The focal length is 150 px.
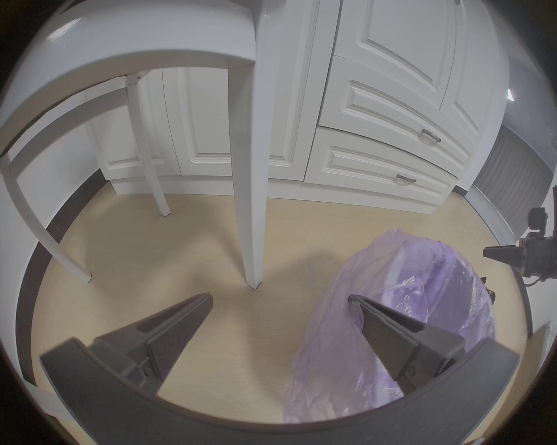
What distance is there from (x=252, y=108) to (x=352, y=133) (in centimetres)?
39.4

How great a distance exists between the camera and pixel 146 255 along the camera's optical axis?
31.7 cm

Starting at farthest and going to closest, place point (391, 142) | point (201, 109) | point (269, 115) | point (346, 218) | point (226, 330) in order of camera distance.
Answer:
point (346, 218) > point (391, 142) > point (201, 109) > point (226, 330) > point (269, 115)

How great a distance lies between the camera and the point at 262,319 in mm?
266

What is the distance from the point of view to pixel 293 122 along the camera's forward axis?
34.0cm

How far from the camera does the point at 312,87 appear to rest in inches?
10.78

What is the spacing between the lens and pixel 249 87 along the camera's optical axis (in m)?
0.072

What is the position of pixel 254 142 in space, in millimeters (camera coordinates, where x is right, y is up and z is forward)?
(-17, 59, 100)

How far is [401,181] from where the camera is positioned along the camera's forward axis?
0.468 m

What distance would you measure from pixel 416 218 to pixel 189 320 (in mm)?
888

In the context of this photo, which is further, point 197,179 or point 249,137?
point 197,179

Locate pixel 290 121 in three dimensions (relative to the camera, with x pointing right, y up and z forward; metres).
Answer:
(0.031, 0.258, 0.338)

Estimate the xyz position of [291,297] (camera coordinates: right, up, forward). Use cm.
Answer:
(2.9, -16.3, 30.4)

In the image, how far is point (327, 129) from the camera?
13.79 inches

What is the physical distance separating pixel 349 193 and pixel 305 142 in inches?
10.30

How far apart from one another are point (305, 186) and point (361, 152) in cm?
21.2

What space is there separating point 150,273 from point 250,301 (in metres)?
0.258

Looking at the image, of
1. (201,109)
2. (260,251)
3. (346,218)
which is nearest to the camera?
(260,251)

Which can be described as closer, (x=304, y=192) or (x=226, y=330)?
(x=226, y=330)

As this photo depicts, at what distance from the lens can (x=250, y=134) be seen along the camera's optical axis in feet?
0.311

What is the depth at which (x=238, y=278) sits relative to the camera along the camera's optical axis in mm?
321

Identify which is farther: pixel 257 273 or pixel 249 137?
pixel 257 273

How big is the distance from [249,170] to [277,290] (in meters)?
0.275
